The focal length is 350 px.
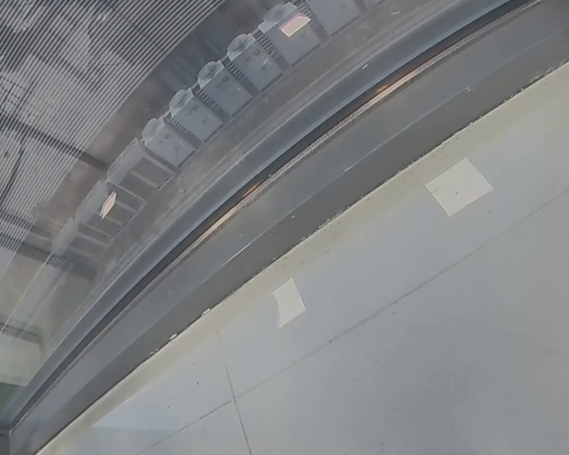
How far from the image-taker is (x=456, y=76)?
382 mm

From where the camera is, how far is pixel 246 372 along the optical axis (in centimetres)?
40.1

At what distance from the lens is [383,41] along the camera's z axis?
16.32 inches

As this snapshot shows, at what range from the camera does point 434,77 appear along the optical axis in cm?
39.1

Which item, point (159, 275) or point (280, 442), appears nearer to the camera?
point (280, 442)

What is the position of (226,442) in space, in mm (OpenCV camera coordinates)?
(-76, 259, 375)

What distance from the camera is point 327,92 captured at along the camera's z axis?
432 mm

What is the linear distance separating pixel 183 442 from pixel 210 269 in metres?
0.241

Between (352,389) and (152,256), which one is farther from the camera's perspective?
(152,256)

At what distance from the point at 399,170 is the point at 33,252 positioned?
50.7cm

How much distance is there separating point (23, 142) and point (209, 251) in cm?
26.4

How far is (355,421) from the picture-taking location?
30.4 cm

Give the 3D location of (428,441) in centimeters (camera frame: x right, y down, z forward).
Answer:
(12.8, 18.5, 25.6)

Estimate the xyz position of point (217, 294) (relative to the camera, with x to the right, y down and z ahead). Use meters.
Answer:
(-0.094, 0.090, 0.476)

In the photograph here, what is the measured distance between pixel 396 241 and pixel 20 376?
2.596 ft

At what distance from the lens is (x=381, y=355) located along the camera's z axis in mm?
319

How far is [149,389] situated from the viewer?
48.7 centimetres

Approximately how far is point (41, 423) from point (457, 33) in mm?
981

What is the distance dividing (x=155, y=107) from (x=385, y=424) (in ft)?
1.370

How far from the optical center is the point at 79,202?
17.21 inches

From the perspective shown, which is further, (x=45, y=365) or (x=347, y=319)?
(x=45, y=365)
